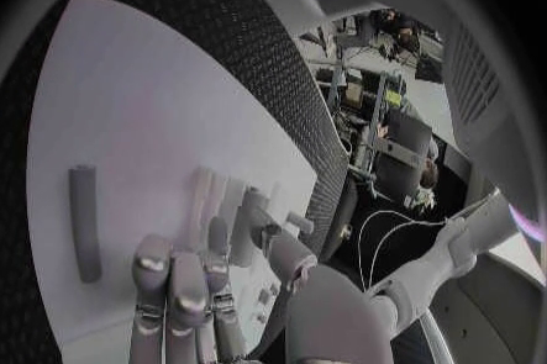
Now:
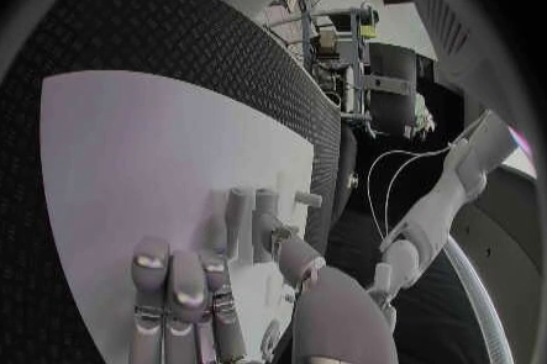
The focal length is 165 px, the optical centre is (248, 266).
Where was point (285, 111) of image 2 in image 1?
[295, 129]
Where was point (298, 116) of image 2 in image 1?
[307, 141]
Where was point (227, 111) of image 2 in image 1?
[240, 98]
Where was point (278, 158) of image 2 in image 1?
[279, 169]
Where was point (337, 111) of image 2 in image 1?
[346, 157]
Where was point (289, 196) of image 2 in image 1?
[282, 211]
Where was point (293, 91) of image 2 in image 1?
[308, 114]
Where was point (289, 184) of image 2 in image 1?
[284, 199]
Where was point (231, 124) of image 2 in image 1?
[240, 111]
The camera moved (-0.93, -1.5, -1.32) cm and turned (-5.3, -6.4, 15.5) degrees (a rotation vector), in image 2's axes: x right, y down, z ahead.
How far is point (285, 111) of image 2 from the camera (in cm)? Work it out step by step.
Same point in image 1: (295, 129)
Lens distortion: too large to triangulate
Depth by eye ≈ 19.1 cm
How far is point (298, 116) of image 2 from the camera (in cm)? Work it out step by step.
Same point in image 1: (307, 141)
Lens distortion: too large to triangulate
Depth by eye ≈ 22.3 cm
